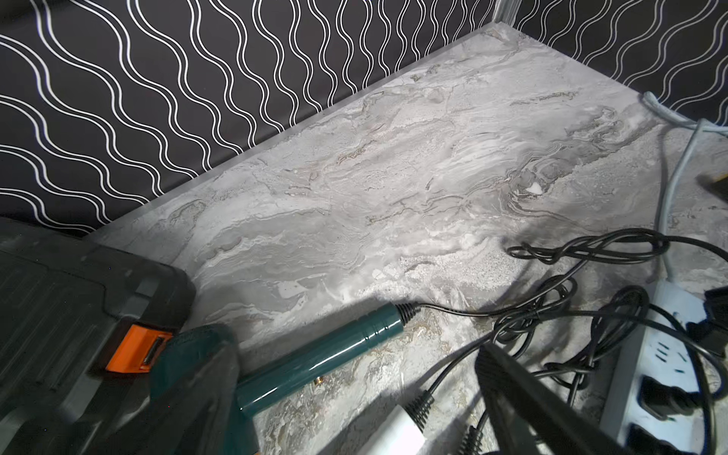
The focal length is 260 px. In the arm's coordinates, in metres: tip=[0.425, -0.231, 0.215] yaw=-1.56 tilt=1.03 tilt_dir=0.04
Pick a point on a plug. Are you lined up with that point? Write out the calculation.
Plug: at (663, 400)
Spot straight below the gripper: (368, 376)
Gap right in the picture: about 0.242 m
Gap up in the picture: about -0.018 m
Picture right, in the arm's axes = (cos(yaw), sin(yaw)) = (cos(-1.56), sin(-1.56)) = (0.011, -1.000)
Picture up, in the arm's axes = (-sin(yaw), cos(yaw)) = (1.000, 0.011)
Move = gap right * picture right + gap up * picture up = 0.242 * (0.011, -1.000) + (-0.018) * (1.000, 0.011) = (-0.015, -0.242) m
New position = tip + move = (0.425, -0.231) + (-0.015, -0.242) = (0.410, -0.473) m
Distance to move = sqrt((-0.015)^2 + (-0.242)^2) = 0.242 m
Lined up (within 0.02 m)? 0.242 >= 0.02, so no
